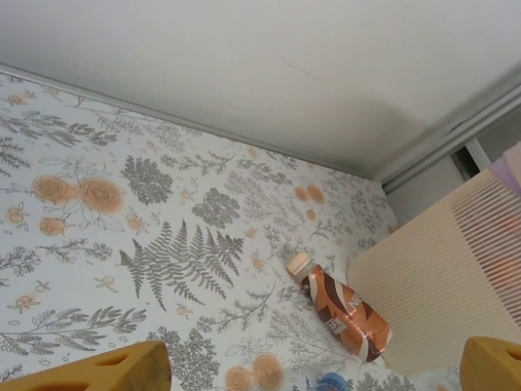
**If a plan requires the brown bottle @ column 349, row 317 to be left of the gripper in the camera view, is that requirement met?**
no

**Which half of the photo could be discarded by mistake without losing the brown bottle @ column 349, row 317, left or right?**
left

